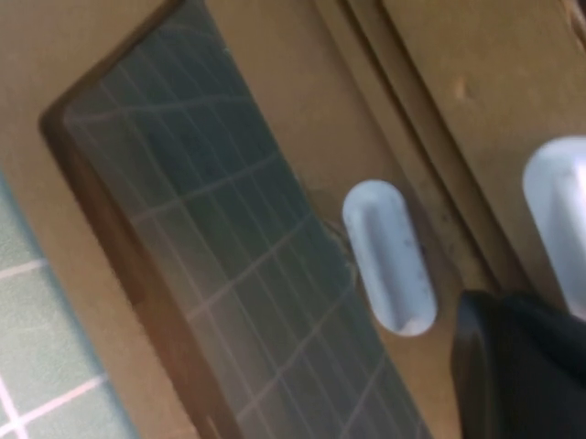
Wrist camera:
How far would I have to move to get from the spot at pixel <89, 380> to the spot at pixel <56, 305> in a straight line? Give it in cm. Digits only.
3.2
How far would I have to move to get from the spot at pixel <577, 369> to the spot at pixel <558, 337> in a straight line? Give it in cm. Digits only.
1.9
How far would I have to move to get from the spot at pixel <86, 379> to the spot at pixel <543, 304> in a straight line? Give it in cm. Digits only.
16.9
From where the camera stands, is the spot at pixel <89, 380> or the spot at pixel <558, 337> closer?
spot at pixel <558, 337>
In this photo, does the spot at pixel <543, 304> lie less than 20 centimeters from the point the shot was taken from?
Yes.
